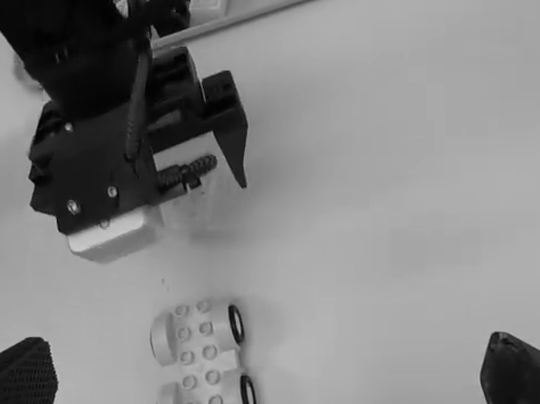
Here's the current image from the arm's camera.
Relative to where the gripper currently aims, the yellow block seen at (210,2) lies 5.7 cm to the left and 5.4 cm up.
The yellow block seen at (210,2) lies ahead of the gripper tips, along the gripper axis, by 42.1 cm.
